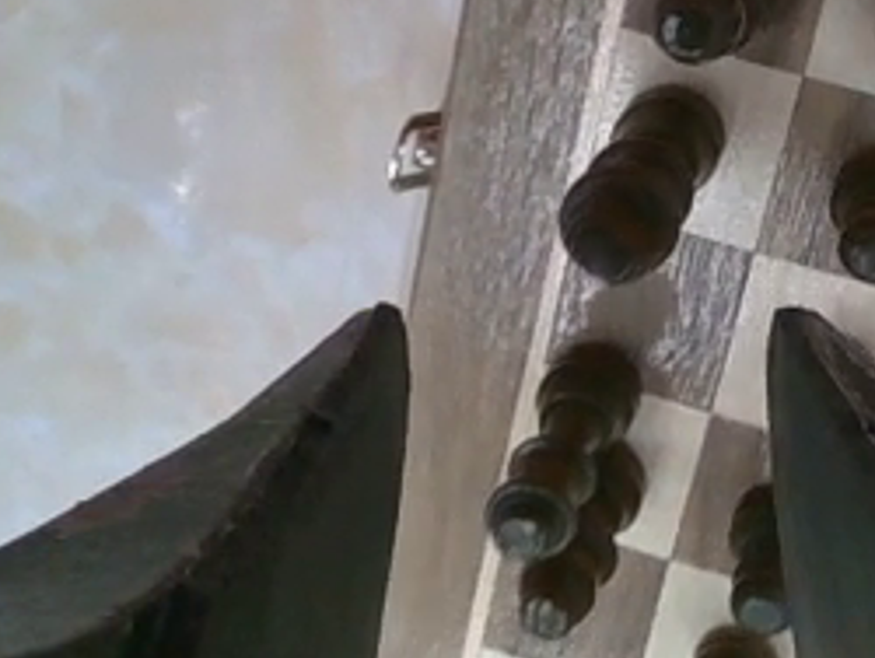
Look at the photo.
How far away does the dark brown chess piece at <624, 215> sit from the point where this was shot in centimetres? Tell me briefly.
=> 17.3 centimetres from the camera.
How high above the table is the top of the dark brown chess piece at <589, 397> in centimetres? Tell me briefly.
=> It reaches 7.2 centimetres.
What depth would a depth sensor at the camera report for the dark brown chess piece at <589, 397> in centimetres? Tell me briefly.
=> 22.2 centimetres, roughly.
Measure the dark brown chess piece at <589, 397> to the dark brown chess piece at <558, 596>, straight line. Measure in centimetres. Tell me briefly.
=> That's roughly 3.2 centimetres.
